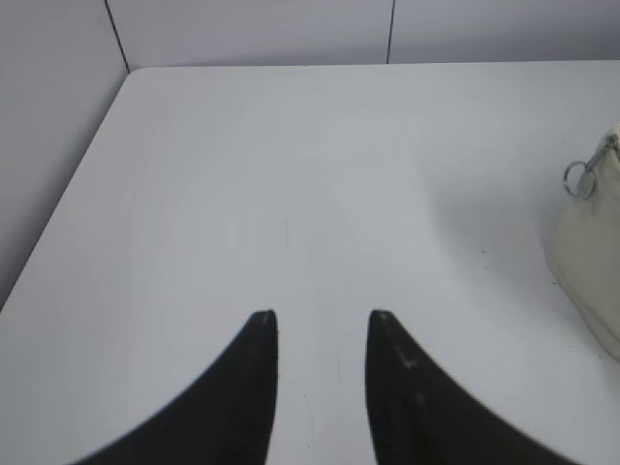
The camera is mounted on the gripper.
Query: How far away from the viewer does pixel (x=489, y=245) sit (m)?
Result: Looks like 0.446 m.
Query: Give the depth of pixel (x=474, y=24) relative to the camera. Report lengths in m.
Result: Pixel (x=474, y=24) sits about 0.682 m away.
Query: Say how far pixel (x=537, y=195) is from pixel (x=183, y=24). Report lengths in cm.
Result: approx 50.1 cm
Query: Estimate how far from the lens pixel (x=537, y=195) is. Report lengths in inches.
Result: 19.3 in, roughly.
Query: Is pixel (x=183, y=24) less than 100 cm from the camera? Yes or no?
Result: yes
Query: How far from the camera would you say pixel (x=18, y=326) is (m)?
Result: Roughly 0.400 m.
